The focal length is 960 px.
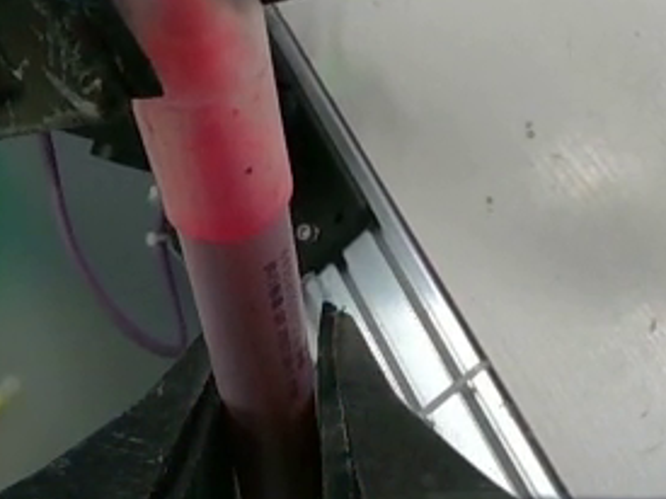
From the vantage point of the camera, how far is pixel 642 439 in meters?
0.42

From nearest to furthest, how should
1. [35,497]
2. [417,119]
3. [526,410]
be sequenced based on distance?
[35,497] → [526,410] → [417,119]

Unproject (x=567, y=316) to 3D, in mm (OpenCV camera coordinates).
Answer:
(109, 31, 446)

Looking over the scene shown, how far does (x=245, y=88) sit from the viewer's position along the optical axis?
80mm

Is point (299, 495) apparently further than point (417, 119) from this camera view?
No

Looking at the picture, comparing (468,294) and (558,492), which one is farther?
(468,294)

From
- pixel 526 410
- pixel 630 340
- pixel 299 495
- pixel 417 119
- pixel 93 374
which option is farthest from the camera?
pixel 93 374

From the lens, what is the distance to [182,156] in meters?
0.08

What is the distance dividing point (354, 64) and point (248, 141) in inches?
18.94

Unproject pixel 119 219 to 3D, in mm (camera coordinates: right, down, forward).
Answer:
(-151, -22, 672)

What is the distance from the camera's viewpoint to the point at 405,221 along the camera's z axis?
515mm

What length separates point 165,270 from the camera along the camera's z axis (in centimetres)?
63.1

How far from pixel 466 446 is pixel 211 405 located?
383 millimetres

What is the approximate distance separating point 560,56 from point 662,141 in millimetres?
70

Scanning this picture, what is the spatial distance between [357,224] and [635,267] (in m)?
0.16

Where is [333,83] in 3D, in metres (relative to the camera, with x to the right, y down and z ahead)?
(0.000, -0.099, 0.562)

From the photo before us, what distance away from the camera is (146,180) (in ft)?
2.16

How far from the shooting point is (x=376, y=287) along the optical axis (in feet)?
1.71

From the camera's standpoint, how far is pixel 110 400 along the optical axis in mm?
652

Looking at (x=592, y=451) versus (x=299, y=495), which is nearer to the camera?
(x=299, y=495)

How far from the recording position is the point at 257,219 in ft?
0.30

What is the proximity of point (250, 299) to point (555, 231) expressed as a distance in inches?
14.82

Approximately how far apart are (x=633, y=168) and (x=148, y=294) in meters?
0.34
